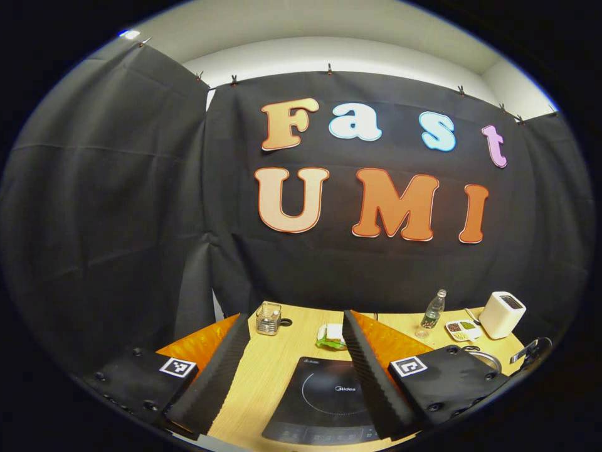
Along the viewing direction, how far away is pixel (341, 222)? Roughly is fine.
32 in
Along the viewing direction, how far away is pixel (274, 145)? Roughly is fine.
33 in
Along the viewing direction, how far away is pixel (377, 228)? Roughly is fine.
31 in
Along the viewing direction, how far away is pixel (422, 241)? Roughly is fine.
29 in
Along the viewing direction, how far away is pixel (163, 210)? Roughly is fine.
24 in
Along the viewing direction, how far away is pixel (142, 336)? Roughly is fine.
17 in
